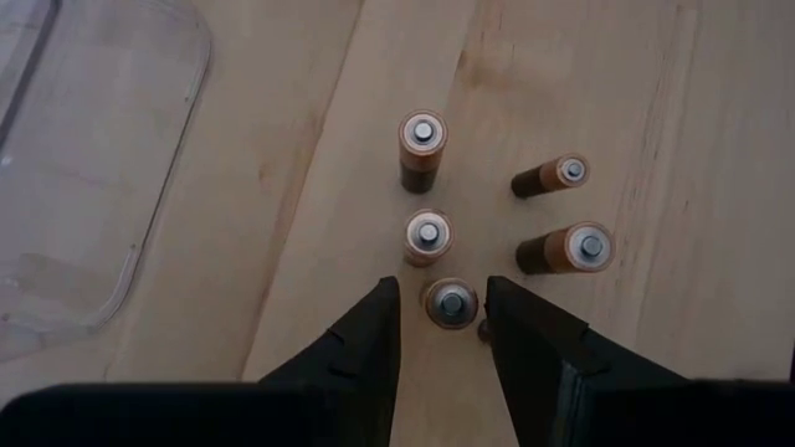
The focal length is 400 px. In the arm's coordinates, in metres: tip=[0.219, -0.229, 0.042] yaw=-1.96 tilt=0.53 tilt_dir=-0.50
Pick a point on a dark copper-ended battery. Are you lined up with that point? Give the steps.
Dark copper-ended battery: pixel (424, 128)
Going straight down, the gripper lands at: (437, 297)
Offset right in the picture ~ -0.003 m
Offset up in the picture ~ 0.046 m
Picture right, in the arm's axes = (cos(yaw), sin(yaw)) = (cos(-1.96), sin(-1.96)) = (-0.379, -0.925)
Picture up, in the arm's axes = (-sin(yaw), cos(yaw)) = (0.925, -0.379)
Move = offset right * picture right + offset up * picture up = -0.003 * (-0.379, -0.925) + 0.046 * (0.925, -0.379) = (0.044, -0.015) m
Target = tip + move = (0.219, -0.229) + (0.044, -0.015) = (0.263, -0.244) m
Distance to move = sqrt(0.044**2 + (-0.015)**2) = 0.046 m
Lined up (within 0.02 m)? 0.046 >= 0.02, so no
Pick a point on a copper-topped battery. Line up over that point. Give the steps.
Copper-topped battery: pixel (562, 174)
Going straight down, the gripper lands at: (437, 297)
Offset right in the picture ~ 0.038 m
Offset up in the picture ~ 0.035 m
Picture right, in the arm's axes = (cos(yaw), sin(yaw)) = (cos(-1.96), sin(-1.96)) = (-0.379, -0.925)
Picture up, in the arm's axes = (-sin(yaw), cos(yaw)) = (0.925, -0.379)
Move = offset right * picture right + offset up * picture up = 0.038 * (-0.379, -0.925) + 0.035 * (0.925, -0.379) = (0.018, -0.048) m
Target = tip + move = (0.219, -0.229) + (0.018, -0.048) = (0.237, -0.277) m
Distance to move = sqrt(0.018**2 + (-0.048)**2) = 0.051 m
Already lined up (within 0.02 m)? 0.051 >= 0.02, so no
